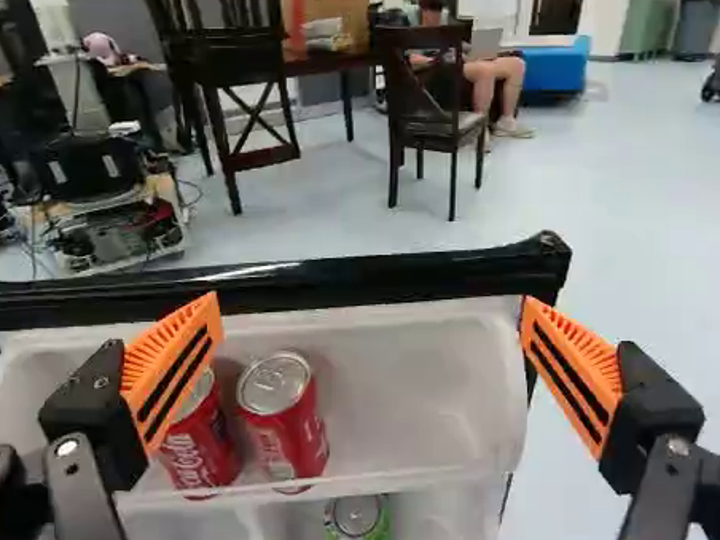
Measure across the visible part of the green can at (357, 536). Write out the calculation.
Actual size: about 5.6 cm
Endpoints: (330, 539), (388, 534)
Apparent size = sqrt((388 - 330)^2 + (539 - 534)^2) = 58 px
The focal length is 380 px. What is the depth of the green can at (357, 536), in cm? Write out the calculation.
Depth = focal length * actual size / apparent size = 380 * 5.6 / 58 = 36.7 cm
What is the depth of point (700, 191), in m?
2.076
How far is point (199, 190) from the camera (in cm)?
240.5
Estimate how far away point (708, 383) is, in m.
1.068
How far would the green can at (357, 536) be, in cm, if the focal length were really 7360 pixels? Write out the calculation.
Depth = focal length * actual size / apparent size = 7360 * 5.6 / 58 = 710.6 cm
